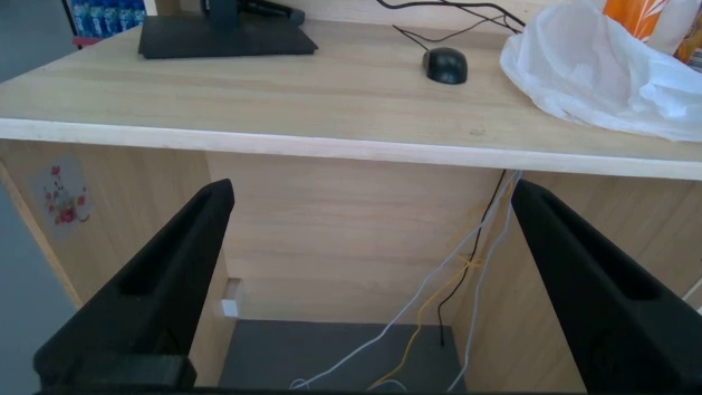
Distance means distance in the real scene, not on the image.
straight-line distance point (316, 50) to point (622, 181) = 51 centimetres
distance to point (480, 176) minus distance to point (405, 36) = 26 centimetres
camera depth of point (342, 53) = 53 centimetres
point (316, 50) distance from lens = 53 centimetres
